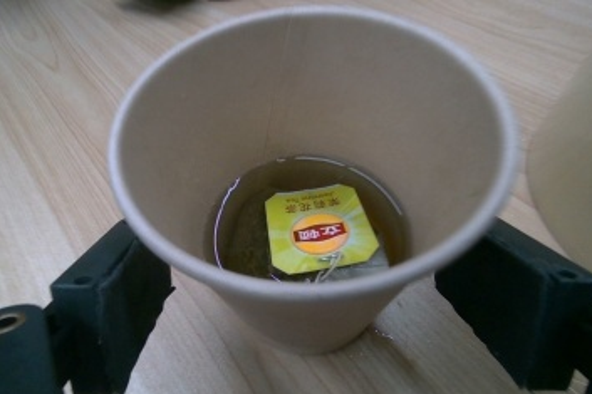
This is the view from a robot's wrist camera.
Is the 0.046 m finger gap wide enough to fit the yellow tag seen at <321, 232>? Return a boolean.
=> true
For moving the cup seen at <334, 82> to the yellow tag seen at <321, 232>, state the direction in the image: up or down.
=> down
